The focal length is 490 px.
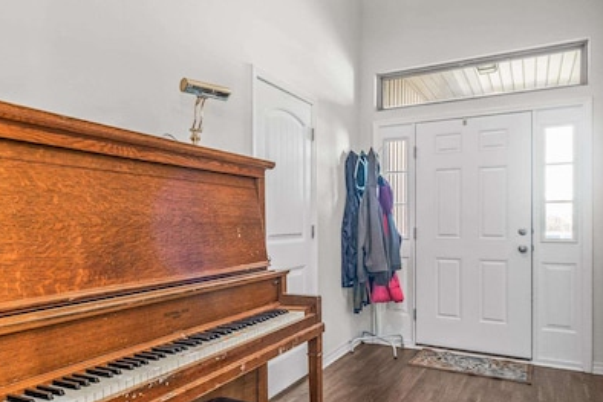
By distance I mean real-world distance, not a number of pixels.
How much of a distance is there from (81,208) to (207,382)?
0.61 m

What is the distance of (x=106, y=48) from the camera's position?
76.0 inches

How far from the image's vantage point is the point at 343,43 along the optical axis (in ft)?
14.3

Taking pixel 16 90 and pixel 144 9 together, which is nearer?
pixel 16 90

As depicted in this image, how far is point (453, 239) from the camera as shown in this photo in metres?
4.39

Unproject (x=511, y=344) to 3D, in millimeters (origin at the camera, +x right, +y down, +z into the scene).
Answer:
(1706, 1185, 4155)

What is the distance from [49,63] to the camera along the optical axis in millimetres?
1687

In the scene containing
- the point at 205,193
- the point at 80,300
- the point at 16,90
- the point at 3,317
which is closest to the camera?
the point at 3,317

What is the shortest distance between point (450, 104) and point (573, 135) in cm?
95

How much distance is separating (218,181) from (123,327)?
80 centimetres

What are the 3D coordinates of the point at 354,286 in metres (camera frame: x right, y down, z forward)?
(0.43, 0.73, 4.16)

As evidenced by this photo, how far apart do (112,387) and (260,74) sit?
229 centimetres

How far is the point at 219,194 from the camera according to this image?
1.96m

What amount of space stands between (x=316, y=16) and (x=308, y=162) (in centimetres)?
115

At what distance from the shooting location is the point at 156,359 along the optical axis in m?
1.29

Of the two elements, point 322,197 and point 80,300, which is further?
point 322,197

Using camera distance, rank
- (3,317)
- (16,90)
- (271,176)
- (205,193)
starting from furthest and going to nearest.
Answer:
(271,176) > (205,193) > (16,90) > (3,317)

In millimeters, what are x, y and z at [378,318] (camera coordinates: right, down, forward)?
(702, 1097, 4587)

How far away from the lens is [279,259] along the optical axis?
10.4 ft

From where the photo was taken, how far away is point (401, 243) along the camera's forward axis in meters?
4.56

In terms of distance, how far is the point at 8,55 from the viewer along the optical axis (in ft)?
5.09

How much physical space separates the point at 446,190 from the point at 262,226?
266 cm
